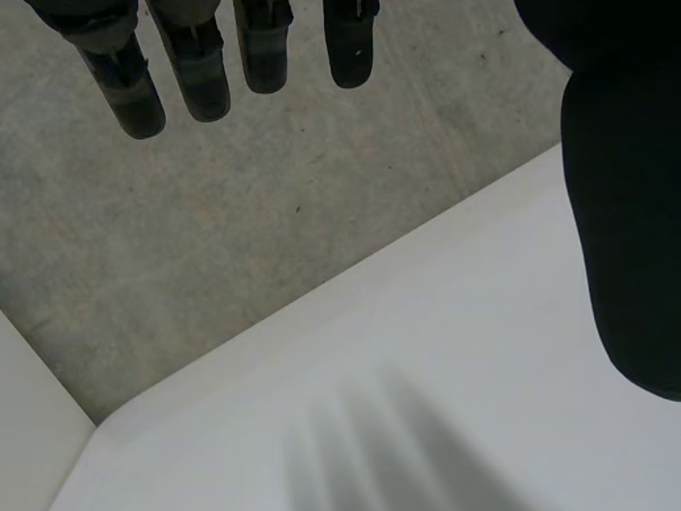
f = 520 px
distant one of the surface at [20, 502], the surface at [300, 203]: the surface at [300, 203]
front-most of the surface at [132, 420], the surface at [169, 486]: the surface at [169, 486]
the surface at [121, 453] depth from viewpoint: 19 inches
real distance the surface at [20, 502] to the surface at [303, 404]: 11 inches
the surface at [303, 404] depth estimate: 15 inches
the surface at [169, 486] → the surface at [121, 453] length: 6 inches
